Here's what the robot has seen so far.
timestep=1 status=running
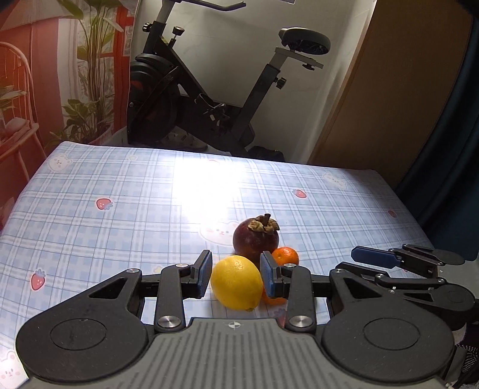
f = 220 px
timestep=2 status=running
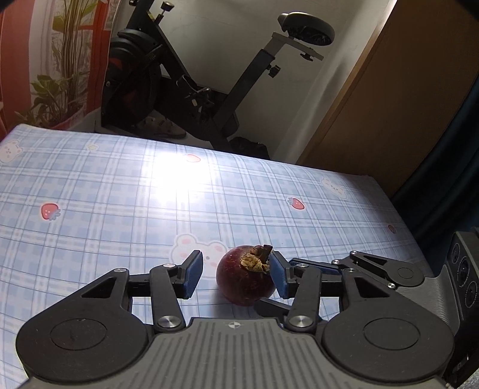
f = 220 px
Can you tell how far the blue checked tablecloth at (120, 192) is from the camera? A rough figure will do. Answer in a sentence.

I'd say 24 cm.

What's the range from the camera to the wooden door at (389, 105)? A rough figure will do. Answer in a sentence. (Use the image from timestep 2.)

It's 41 cm away.

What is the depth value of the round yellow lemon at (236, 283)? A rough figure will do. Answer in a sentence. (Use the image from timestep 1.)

It's 21 cm away.

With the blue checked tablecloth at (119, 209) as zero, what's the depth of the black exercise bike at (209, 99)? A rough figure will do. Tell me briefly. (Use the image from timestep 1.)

By about 49 cm.

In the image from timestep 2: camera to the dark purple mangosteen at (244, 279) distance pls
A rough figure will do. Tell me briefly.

17 cm, roughly.

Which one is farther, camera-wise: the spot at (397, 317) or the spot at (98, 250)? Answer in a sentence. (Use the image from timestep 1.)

The spot at (98, 250) is farther.

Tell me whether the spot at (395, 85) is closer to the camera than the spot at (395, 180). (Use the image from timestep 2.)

Yep.

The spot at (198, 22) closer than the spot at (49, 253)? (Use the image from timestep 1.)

Nope.

